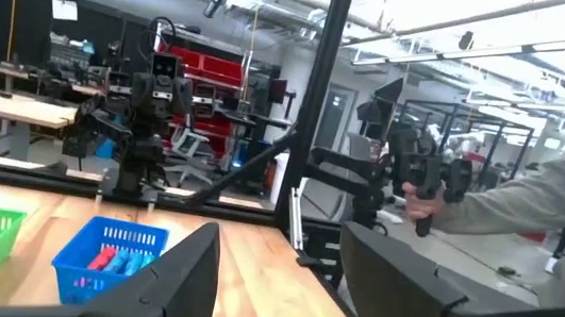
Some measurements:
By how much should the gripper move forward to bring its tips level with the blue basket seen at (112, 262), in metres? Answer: about 0.31 metres
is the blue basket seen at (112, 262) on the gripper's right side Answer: nope
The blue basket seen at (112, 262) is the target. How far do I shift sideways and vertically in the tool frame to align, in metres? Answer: left: 0.21 metres; down: 0.21 metres
